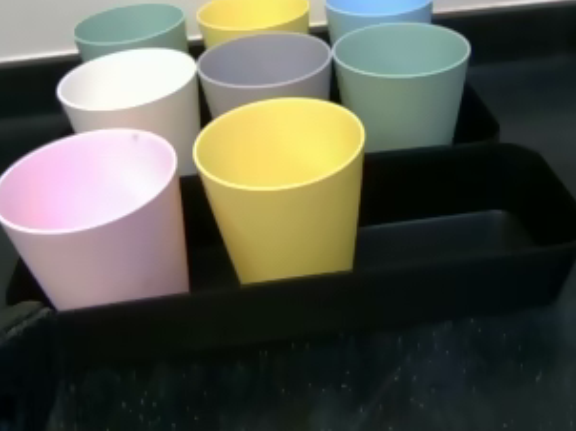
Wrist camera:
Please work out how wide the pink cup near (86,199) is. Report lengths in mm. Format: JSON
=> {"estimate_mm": 67}
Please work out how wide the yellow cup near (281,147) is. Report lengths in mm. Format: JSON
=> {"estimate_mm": 66}
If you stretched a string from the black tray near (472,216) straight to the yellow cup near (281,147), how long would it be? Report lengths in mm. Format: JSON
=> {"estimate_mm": 121}
